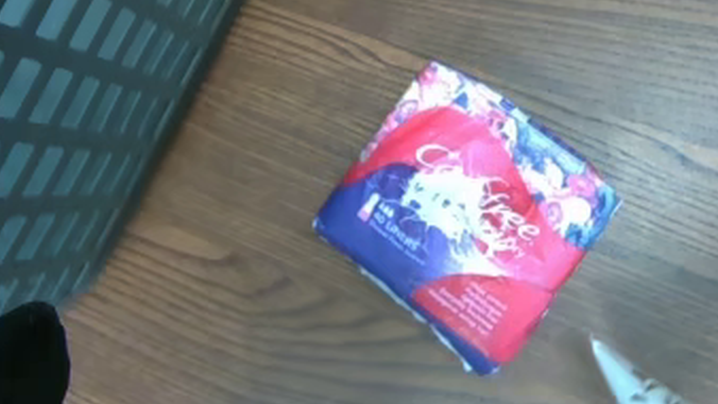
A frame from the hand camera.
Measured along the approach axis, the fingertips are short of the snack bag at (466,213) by 234 millimeters.
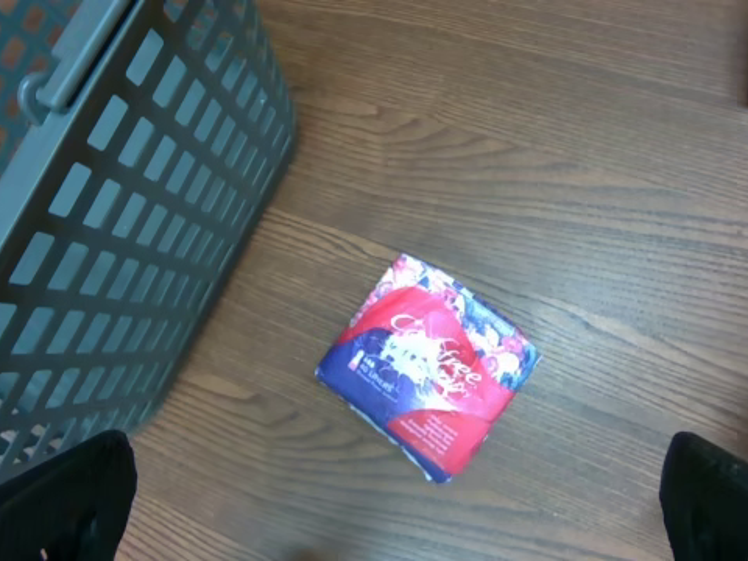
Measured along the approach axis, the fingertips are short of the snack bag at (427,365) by 234 millimeters.
